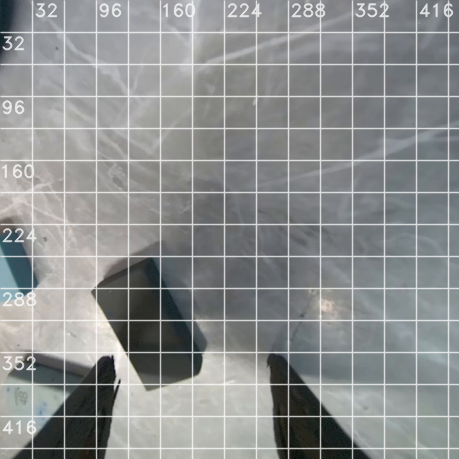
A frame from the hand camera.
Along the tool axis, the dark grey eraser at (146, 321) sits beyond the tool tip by 0.8cm.
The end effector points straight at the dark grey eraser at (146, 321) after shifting 1.7cm to the left and 1.5cm up.
